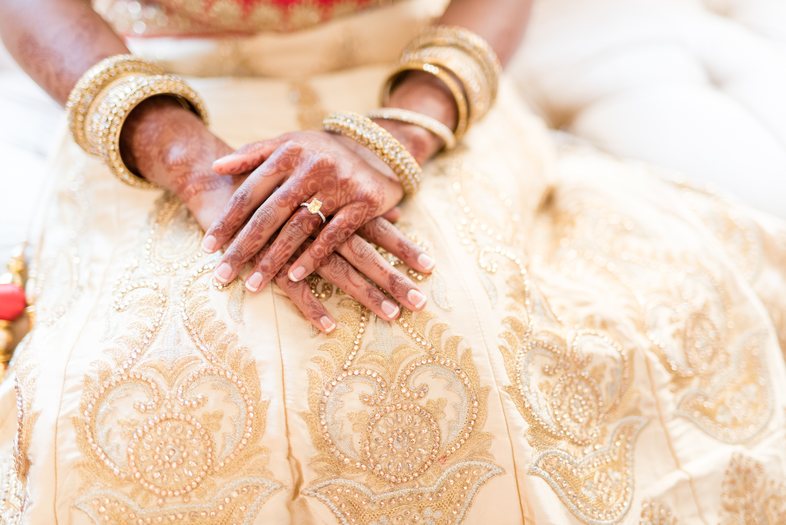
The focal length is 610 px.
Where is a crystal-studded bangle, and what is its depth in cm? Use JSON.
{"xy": [119, 109], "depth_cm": 35.3}
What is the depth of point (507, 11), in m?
0.454
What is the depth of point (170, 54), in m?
0.447
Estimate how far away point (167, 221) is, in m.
0.354
